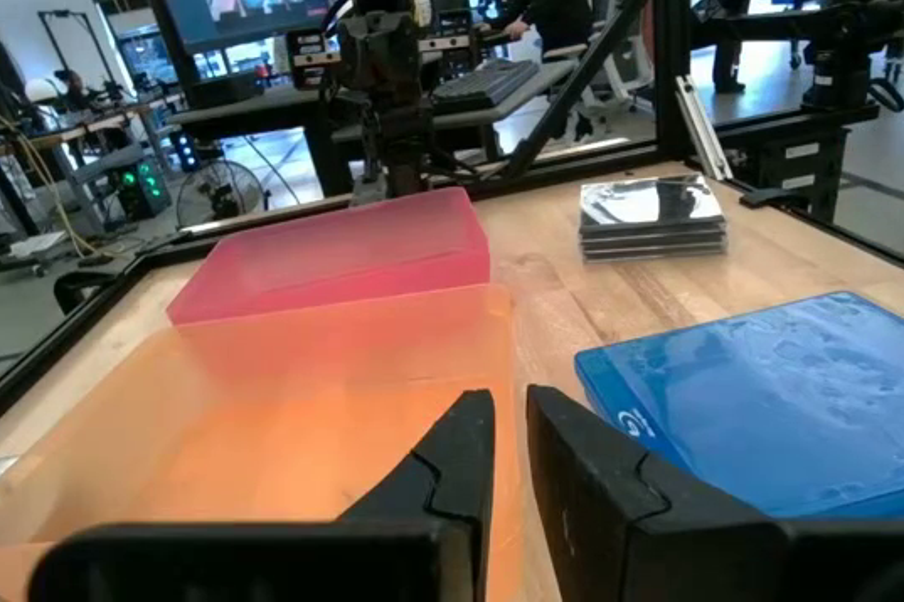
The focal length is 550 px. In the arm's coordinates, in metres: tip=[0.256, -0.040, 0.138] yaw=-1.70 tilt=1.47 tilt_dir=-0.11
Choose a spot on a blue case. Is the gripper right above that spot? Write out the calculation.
Blue case: at (807, 399)
Going straight down, the gripper lands: below the picture
Error right in the picture ≈ 0.137 m
Error up in the picture ≈ 0.116 m
Picture right, in the arm's axes = (cos(yaw), sin(yaw)) = (cos(-1.70), sin(-1.70)) = (-0.129, -0.992)
Picture up, in the arm's axes = (-sin(yaw), cos(yaw)) = (0.992, -0.129)
Move = error right * picture right + error up * picture up = 0.137 * (-0.129, -0.992) + 0.116 * (0.992, -0.129) = (0.097, -0.151) m
Goal = tip + move = (0.256, -0.040) + (0.097, -0.151) = (0.353, -0.191) m
Distance to move = sqrt(0.097^2 + (-0.151)^2) = 0.179 m
Lined up (within 0.02 m)? 0.179 >= 0.02, so no
